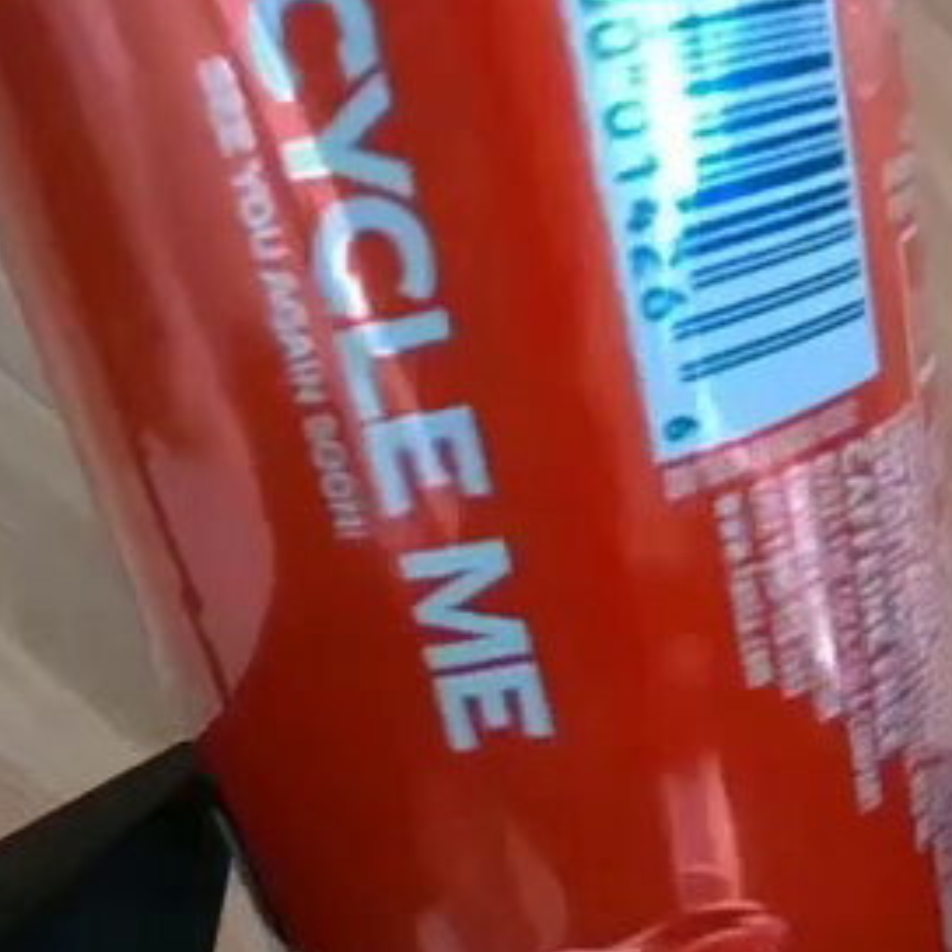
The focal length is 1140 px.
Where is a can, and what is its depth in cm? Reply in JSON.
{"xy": [453, 225], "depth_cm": 6.0}
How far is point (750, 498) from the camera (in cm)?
6.9
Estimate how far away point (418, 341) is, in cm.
6.2
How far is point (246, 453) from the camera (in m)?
0.07
